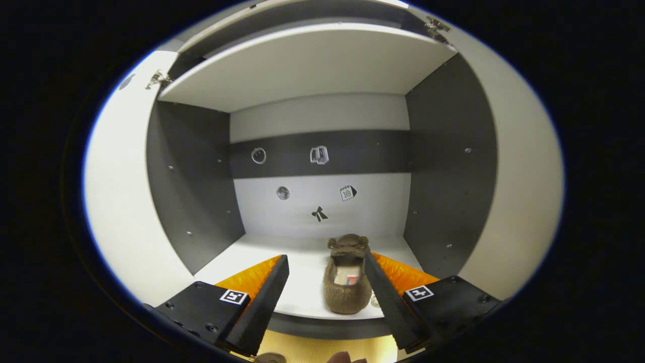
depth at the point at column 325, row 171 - 0.411 m
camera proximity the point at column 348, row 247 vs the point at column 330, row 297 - The point at column 330, row 297
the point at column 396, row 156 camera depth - 0.375 m
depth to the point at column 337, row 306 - 0.175 m
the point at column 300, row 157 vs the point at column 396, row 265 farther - The point at column 300, row 157
